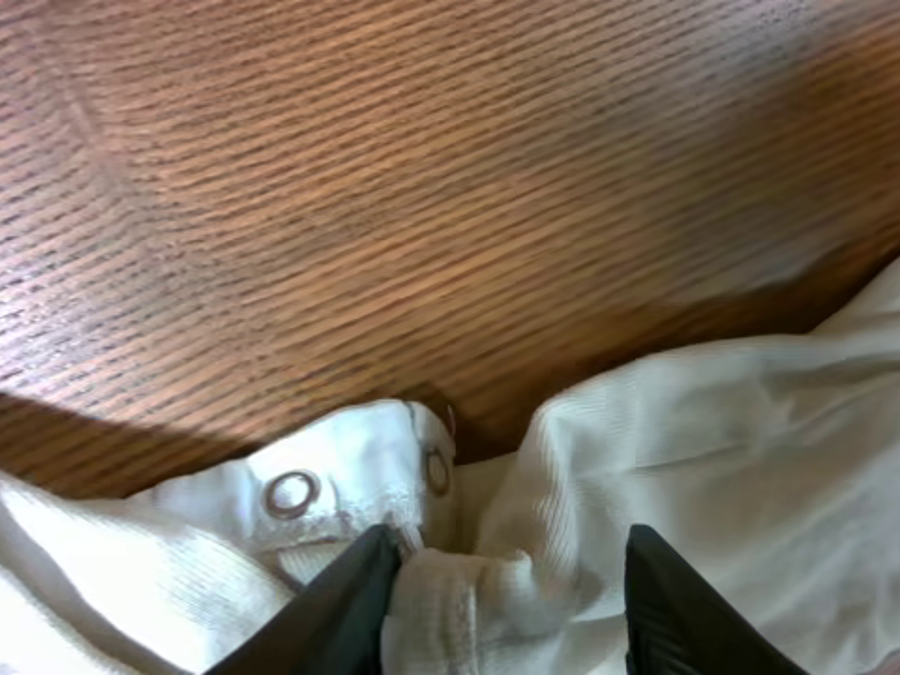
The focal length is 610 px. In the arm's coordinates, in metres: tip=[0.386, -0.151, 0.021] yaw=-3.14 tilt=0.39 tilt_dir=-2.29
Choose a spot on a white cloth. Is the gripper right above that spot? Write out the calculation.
White cloth: at (863, 462)
Going straight down, the gripper lands at: (473, 479)
Offset right in the image: about 0.098 m
Offset up in the image: about -0.005 m, after correcting for the viewing angle (in raw pixels, the point is above the landing spot)
Image right, in the arm's axes = (cos(yaw), sin(yaw)) = (cos(-3.14), sin(-3.14)) = (-1.000, -0.002)
Image up, in the arm's axes = (-sin(yaw), cos(yaw)) = (0.002, -1.000)
Move = offset right * image right + offset up * image up = 0.098 * (-1.000, -0.002) + (-0.005) * (0.002, -1.000) = (-0.098, 0.005) m
Target = tip + move = (0.386, -0.151) + (-0.098, 0.005) = (0.288, -0.146) m
Length of the move = sqrt((-0.098)^2 + 0.005^2) = 0.098 m
Lined up (within 0.02 m)? 0.098 >= 0.02, so no
